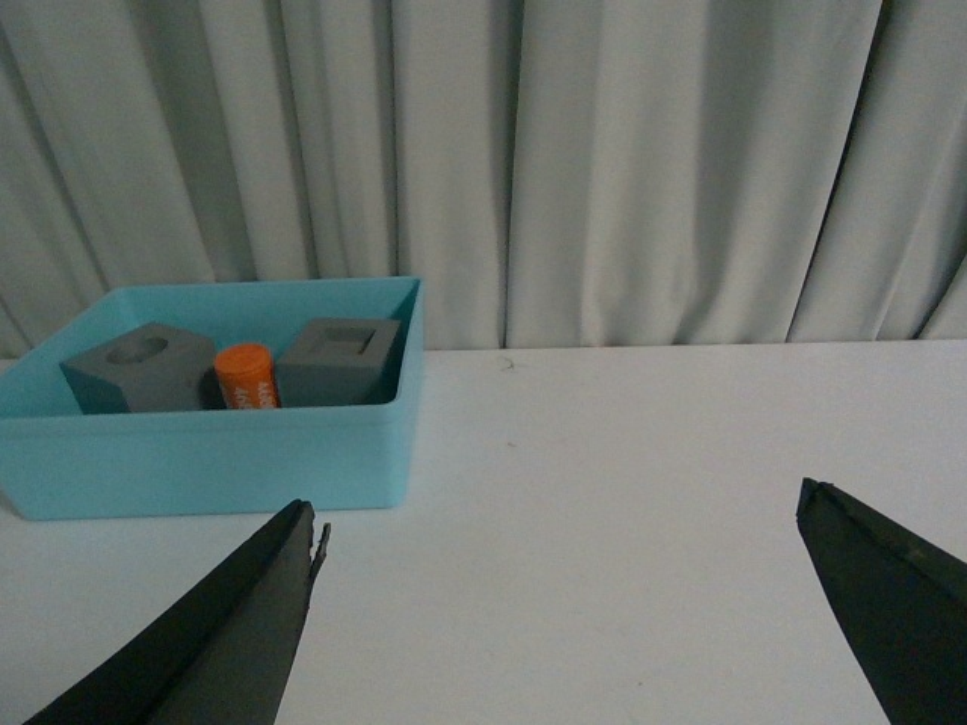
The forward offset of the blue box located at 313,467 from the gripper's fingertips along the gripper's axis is 276 millimetres.
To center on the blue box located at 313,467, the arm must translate left.
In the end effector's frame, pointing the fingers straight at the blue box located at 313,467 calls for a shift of 137 millimetres to the left and 219 millimetres down.
